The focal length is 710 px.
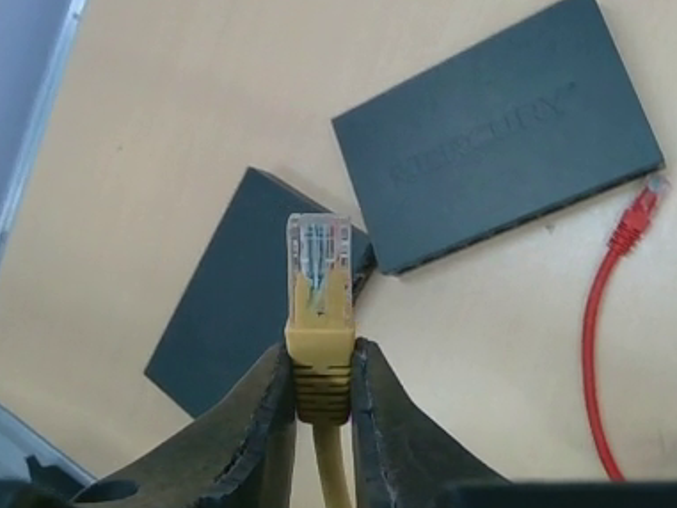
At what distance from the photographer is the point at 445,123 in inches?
15.14

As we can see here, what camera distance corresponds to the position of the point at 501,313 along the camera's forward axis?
1.268 feet

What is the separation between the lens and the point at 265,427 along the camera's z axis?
3.84 inches

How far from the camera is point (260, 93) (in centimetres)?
47.2

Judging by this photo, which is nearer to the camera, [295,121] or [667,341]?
[667,341]

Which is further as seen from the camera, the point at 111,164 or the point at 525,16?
the point at 111,164

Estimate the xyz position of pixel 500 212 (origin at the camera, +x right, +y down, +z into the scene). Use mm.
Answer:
(85, -22, 367)

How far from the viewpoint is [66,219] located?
1.781 ft

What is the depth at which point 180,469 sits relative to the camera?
8.2cm

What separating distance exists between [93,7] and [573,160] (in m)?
0.396

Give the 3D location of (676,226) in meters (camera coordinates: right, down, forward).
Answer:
(0.170, -0.014, 0.350)

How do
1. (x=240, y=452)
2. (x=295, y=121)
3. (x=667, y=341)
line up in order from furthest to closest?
(x=295, y=121) → (x=667, y=341) → (x=240, y=452)

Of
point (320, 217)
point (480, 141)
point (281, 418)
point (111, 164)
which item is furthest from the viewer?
point (111, 164)

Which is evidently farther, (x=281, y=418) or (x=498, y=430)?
(x=498, y=430)

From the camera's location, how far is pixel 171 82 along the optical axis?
508mm

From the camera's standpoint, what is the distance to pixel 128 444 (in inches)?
19.55

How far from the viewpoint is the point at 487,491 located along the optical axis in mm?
34

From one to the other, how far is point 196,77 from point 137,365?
8.17 inches

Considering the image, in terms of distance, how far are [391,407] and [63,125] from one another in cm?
51.7

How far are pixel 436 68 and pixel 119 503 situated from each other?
0.354 meters

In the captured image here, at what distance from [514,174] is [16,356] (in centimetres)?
41.3

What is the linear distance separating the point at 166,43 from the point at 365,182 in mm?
210

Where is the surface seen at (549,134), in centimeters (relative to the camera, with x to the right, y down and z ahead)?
(10.8, -6.1, 35.8)
